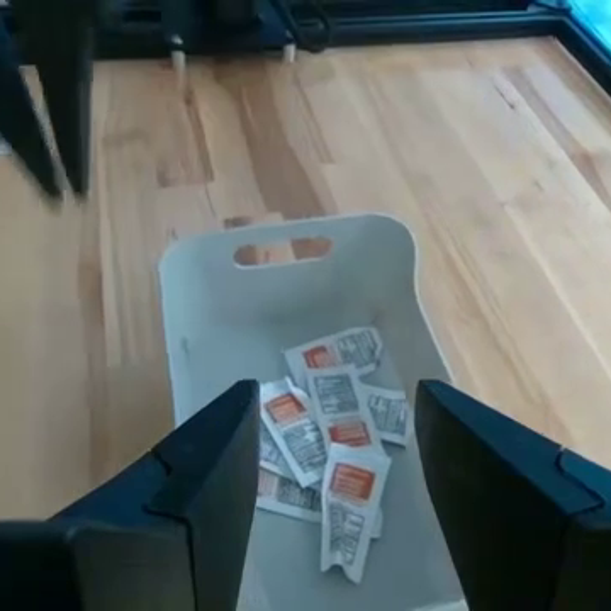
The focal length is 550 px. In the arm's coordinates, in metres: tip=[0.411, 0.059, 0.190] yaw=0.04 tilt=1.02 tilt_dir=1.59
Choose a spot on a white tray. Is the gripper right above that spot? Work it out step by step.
White tray: at (243, 313)
Going straight down, the gripper lands at: (307, 592)
Offset right in the image ≈ -0.038 m
Offset up in the image ≈ 0.154 m
Image right, in the arm's axes = (cos(yaw), sin(yaw)) = (cos(0.04), sin(0.04)) = (0.999, 0.040)
Image up, in the arm's axes = (-sin(yaw), cos(yaw)) = (-0.040, 0.999)
Move = offset right × image right + offset up × image up = -0.038 × (0.999, 0.040) + 0.154 × (-0.040, 0.999) = (-0.044, 0.152) m
Goal = tip + move = (0.411, 0.059) + (-0.044, 0.152) = (0.367, 0.211) m
Length of the move = √((-0.044)² + 0.152²) = 0.158 m
Lined up (within 0.02 m)? 0.158 ≥ 0.02, so no
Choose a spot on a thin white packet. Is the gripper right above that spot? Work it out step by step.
Thin white packet: at (357, 469)
Going straight down, the gripper lands at: (307, 592)
Offset right in the image ≈ 0.027 m
Offset up in the image ≈ 0.059 m
Image right, in the arm's axes = (cos(yaw), sin(yaw)) = (cos(0.04), sin(0.04)) = (0.999, 0.040)
Image up, in the arm's axes = (-sin(yaw), cos(yaw)) = (-0.040, 0.999)
Move = offset right × image right + offset up × image up = 0.027 × (0.999, 0.040) + 0.059 × (-0.040, 0.999) = (0.025, 0.060) m
Goal = tip + move = (0.411, 0.059) + (0.025, 0.060) = (0.436, 0.119) m
Length of the move = √(0.025² + 0.060²) = 0.065 m
Lined up (within 0.02 m)? 0.065 ≥ 0.02, so no
